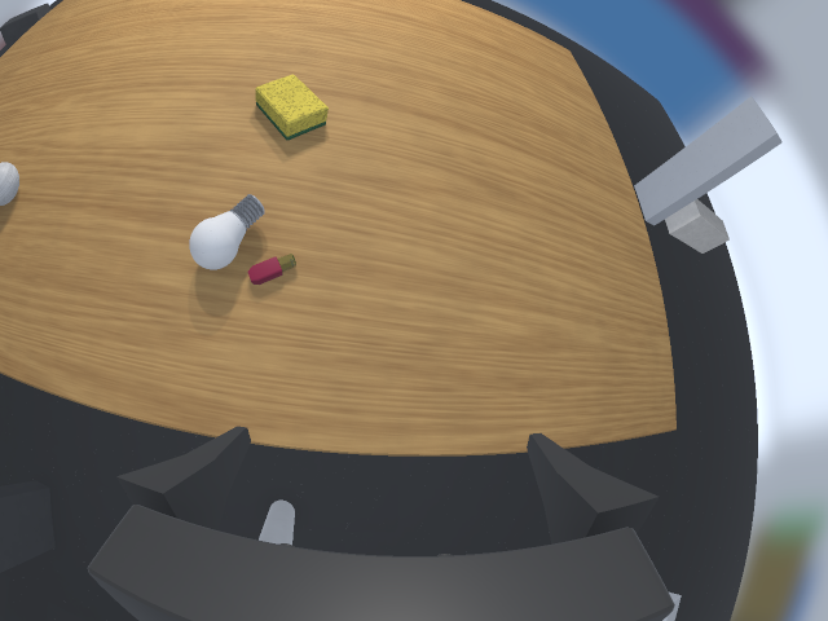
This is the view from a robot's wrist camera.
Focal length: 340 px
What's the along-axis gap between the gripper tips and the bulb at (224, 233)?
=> 16.0 centimeters
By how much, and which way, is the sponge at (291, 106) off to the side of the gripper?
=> left 12.9 centimeters
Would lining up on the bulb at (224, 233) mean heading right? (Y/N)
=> N
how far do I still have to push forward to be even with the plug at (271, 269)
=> 18.5 centimeters
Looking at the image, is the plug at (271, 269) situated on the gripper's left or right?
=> left
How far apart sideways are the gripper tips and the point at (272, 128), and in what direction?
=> left 15.8 centimeters
